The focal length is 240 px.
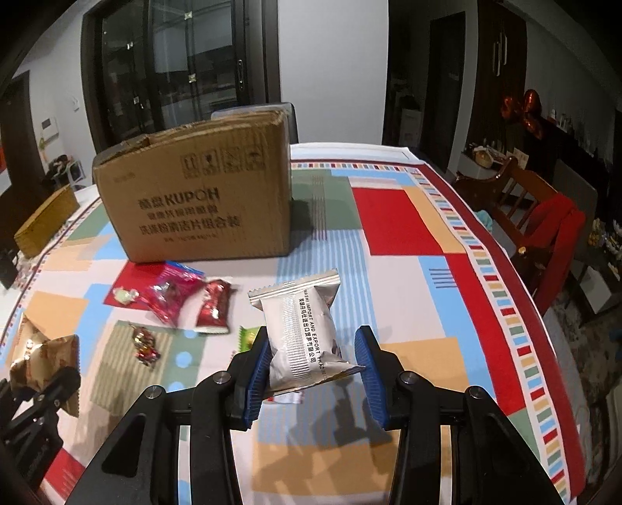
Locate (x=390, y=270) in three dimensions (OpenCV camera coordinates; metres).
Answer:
(0.085, 0.003, 0.259)

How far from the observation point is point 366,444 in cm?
13.6

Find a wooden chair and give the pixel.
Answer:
(532, 184)

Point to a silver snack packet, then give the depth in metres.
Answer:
(303, 334), 0.097 metres

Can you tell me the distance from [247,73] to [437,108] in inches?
98.69

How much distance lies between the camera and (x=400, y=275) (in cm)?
25.4

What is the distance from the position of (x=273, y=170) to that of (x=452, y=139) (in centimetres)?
277.0

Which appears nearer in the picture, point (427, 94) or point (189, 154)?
point (189, 154)

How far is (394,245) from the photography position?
0.29m

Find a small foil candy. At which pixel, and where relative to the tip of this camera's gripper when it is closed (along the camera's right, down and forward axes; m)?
(146, 346), offset (-0.160, 0.038, 0.048)

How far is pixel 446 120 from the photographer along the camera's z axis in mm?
2115

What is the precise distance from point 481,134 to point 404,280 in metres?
2.50

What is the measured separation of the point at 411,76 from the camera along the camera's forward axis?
244.0cm

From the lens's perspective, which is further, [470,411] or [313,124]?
[313,124]

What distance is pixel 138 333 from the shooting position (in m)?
0.18

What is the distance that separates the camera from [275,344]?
3.80 inches

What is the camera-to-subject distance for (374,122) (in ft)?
3.85

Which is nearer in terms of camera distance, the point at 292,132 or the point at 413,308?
the point at 413,308

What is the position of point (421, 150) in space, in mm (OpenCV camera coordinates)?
(1526, -1660, 2879)

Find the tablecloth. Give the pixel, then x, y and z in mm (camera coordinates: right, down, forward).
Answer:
(408,218), at (141, -74, 335)

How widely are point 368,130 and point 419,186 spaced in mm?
1021
